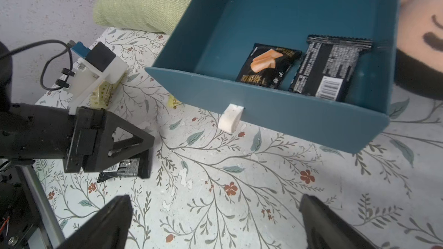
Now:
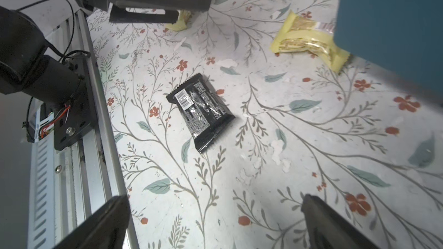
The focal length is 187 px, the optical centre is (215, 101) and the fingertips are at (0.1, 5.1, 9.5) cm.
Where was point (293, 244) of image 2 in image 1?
[200, 236]
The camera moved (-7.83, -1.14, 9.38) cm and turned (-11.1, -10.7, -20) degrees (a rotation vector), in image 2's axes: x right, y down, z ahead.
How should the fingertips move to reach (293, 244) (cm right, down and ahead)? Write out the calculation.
Match in image 1: (200, 236)
Lens distortion: small
Corrected for the turn = (200, 236) rotated by (11.1, 10.7, 20) degrees = (200, 180)
Shift in x = 200 − 293 = -93 px
Pixels from centre = 200 − 215 = -15 px
Depth = (focal length × move right − pixels from centre × move ahead) ÷ shift = (187 × (-7.83) − (-15) × 9.38) ÷ (-93) = (-1464.21 − (-140.7)) ÷ (-93) = -1323.51 ÷ (-93) = 14.2 cm
Right of the camera ≈ 5.9 cm
Down from the camera ≈ 10.1 cm
From the fingertips = (right, down, depth) − fingertips = (5.9, 10.1, 14.2) − (0.1, 5.1, 9.5) = (5.8, 5.0, 4.7) cm
If I closed now, would that point be between the fingertips? no
